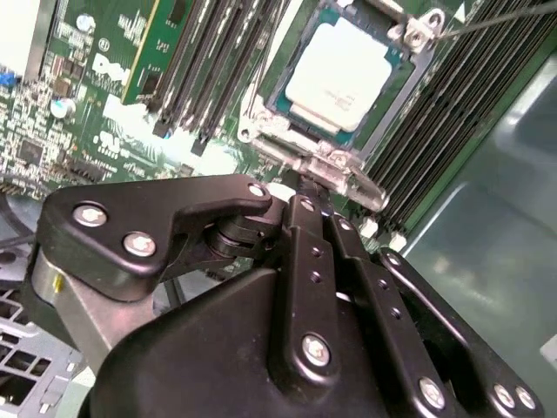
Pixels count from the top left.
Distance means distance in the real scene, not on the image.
### What is the Euclidean distance between the spot at (537, 256) and the spot at (166, 16)?
About 7.1 inches apart.

### What is the Euclidean distance between the spot at (255, 147) and the spot at (344, 219)?
About 3.1 inches apart.

### What is the Euclidean distance between the spot at (325, 350) and the spot at (385, 109)?
About 6.0 inches apart.

### How much further from the lens than the spot at (325, 350) is the spot at (255, 147)?
5.1 inches behind.

